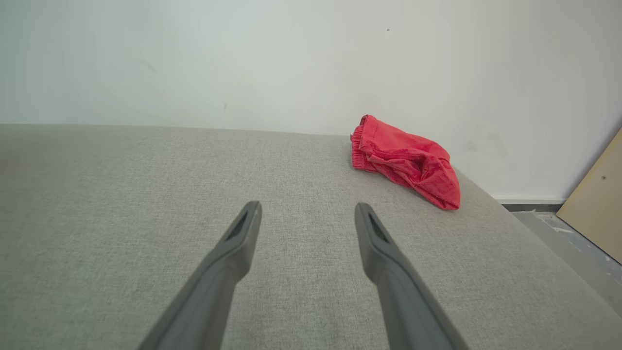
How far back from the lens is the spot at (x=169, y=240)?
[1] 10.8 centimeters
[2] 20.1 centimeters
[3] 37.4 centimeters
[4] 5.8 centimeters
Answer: 2
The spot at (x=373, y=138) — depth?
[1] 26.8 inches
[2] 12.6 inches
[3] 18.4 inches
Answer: 2
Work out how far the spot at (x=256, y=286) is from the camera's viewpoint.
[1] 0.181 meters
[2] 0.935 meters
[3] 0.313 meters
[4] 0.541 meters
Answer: 1
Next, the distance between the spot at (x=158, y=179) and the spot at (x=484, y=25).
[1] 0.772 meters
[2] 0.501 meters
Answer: 1
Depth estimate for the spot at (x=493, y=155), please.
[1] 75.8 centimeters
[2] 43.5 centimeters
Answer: 1
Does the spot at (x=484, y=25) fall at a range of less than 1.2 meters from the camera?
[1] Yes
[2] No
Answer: 1
